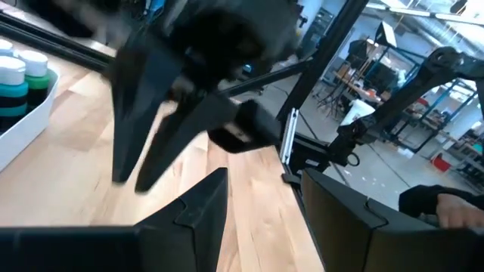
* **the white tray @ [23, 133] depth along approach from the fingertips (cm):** 16.8
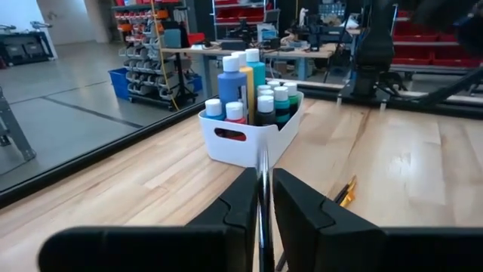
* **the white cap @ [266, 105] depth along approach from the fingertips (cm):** 29.8
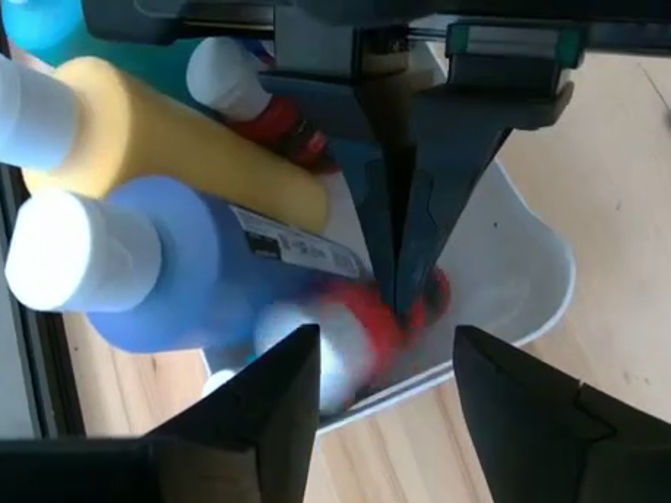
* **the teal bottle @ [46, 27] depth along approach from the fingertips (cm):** 5.7
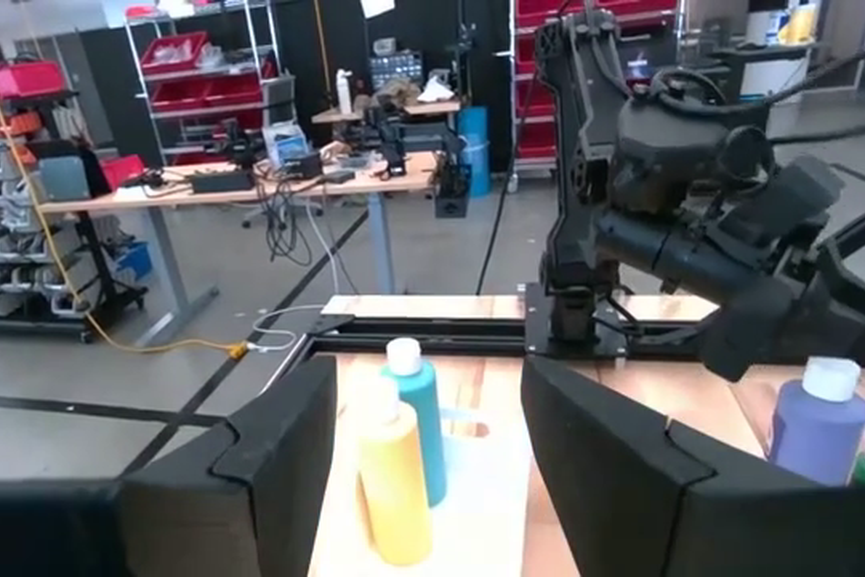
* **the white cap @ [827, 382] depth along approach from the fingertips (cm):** 21.2
